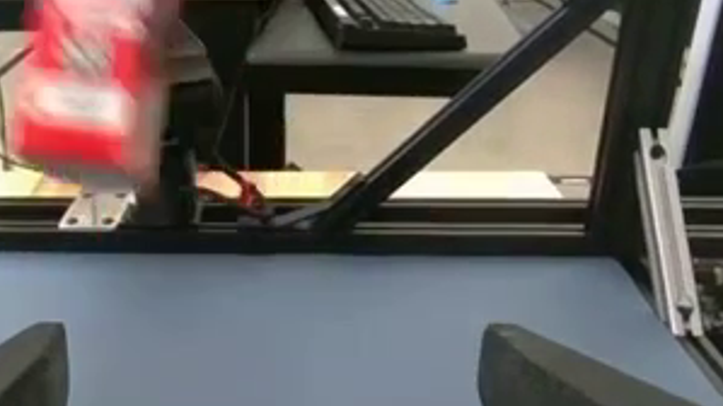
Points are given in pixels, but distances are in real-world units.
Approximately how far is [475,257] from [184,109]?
0.254 meters

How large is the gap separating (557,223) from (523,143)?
2.519 metres

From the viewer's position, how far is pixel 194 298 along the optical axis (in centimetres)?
56.3

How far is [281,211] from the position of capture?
0.673m

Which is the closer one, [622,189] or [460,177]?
[622,189]

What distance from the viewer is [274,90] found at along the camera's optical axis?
101.1 cm

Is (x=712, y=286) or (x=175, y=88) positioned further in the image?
(x=712, y=286)

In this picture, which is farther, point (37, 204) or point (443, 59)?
point (443, 59)

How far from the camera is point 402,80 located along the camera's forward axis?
3.262 feet

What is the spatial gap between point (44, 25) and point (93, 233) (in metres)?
0.360

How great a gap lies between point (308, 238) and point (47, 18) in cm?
37.5

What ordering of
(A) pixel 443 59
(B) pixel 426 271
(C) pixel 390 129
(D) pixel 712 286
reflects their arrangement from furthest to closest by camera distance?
(C) pixel 390 129, (A) pixel 443 59, (D) pixel 712 286, (B) pixel 426 271

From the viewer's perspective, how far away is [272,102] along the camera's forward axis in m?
1.129

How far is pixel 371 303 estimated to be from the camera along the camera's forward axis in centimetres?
57.3

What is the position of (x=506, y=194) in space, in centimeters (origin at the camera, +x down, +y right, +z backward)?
(-0.7, 12.6, -74.9)

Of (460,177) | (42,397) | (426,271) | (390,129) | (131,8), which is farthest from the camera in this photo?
(390,129)

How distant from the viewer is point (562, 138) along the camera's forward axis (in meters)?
3.216

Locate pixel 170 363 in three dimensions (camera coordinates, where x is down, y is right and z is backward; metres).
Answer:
(0.104, -0.123, -0.490)

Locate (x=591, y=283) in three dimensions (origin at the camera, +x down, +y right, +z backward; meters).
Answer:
(0.060, 0.164, -0.619)

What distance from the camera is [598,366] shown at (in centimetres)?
9.6

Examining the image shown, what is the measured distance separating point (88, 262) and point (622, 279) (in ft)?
1.336

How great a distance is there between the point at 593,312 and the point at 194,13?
0.625 m

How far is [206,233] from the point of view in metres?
0.625
